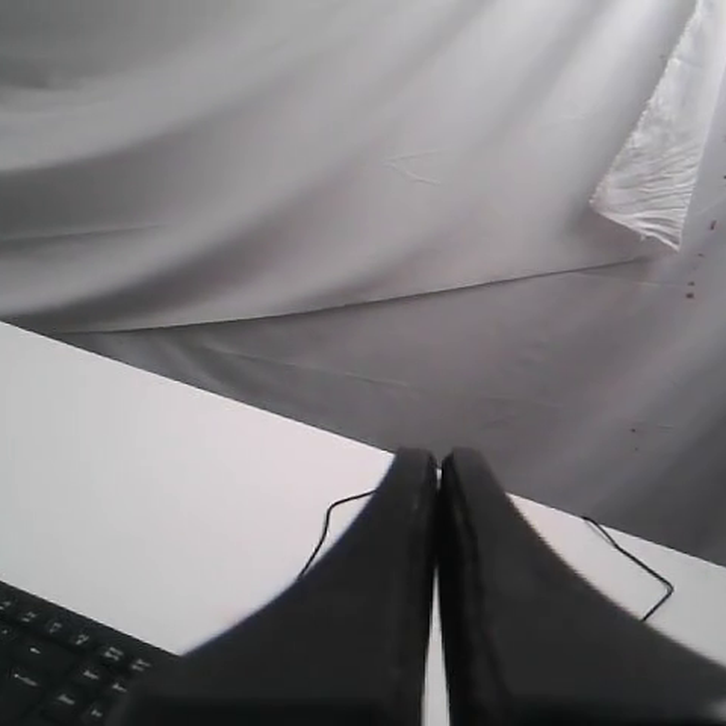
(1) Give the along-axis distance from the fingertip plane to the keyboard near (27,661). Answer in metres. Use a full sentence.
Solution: The gripper's remaining advance to be level with the keyboard near (27,661) is 0.241 metres.
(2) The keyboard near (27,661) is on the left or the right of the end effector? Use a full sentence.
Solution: With the gripper as reference, the keyboard near (27,661) sits to the left.
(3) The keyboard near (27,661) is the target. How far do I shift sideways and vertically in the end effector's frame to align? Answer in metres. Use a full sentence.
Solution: To center the keyboard near (27,661) on the tool axis, the gripper moves 0.229 metres to the left and 0.255 metres down.
